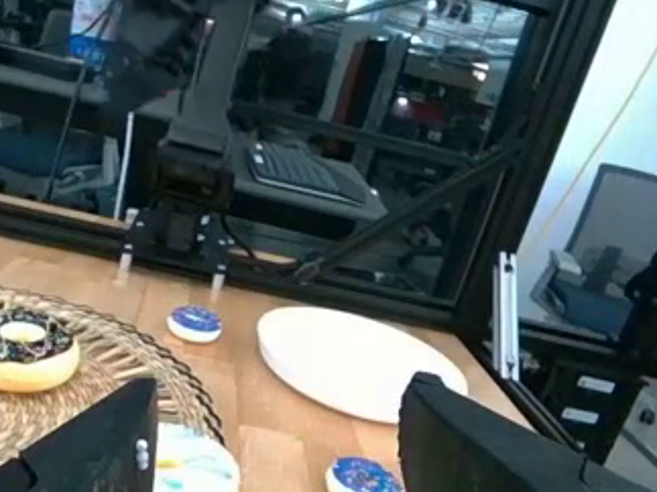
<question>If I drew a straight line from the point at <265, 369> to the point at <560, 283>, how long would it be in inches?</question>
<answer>Somewhere around 106 inches.</answer>
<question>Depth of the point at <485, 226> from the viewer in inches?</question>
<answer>Roughly 31 inches.</answer>
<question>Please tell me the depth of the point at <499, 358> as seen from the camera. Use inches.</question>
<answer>It's 29 inches away.</answer>
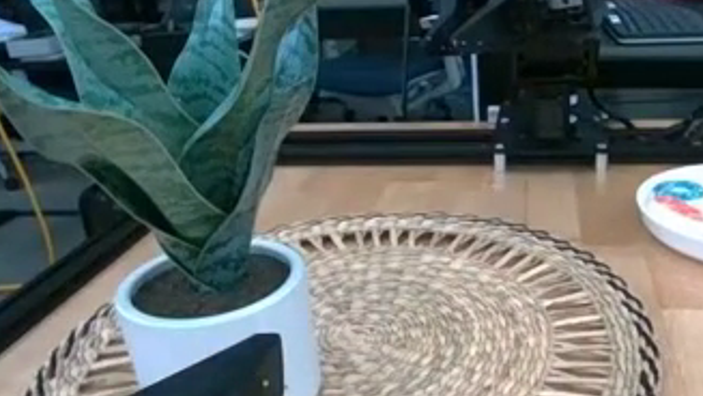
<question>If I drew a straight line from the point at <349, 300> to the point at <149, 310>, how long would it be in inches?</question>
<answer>Somewhere around 6 inches.</answer>
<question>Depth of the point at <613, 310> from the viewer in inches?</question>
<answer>Roughly 17 inches.</answer>
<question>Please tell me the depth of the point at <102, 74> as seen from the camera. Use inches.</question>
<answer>It's 12 inches away.</answer>
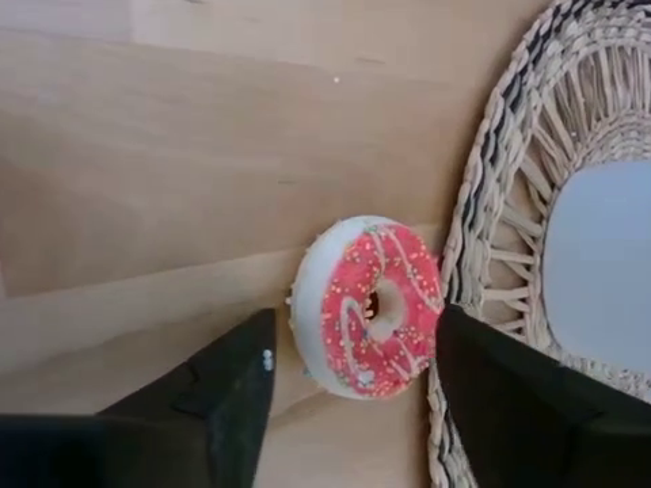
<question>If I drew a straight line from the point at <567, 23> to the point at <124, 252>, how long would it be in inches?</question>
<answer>Somewhere around 8 inches.</answer>
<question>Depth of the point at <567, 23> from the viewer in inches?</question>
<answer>Roughly 8 inches.</answer>
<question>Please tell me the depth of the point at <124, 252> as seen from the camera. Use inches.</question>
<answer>It's 3 inches away.</answer>
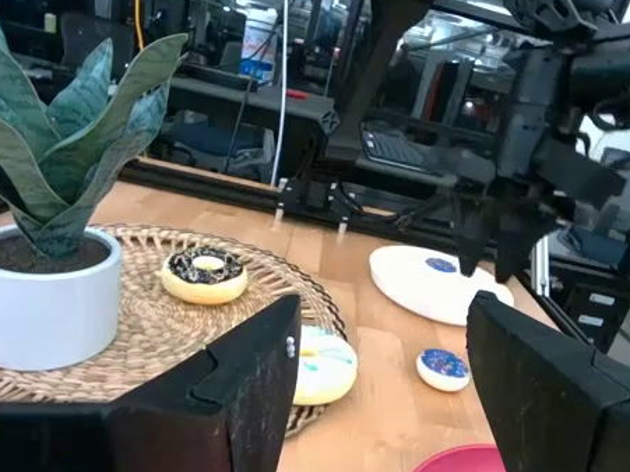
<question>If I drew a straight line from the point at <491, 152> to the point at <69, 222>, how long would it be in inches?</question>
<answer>Somewhere around 14 inches.</answer>
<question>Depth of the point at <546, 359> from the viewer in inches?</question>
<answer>Roughly 3 inches.</answer>
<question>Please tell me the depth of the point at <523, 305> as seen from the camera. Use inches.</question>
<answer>It's 24 inches away.</answer>
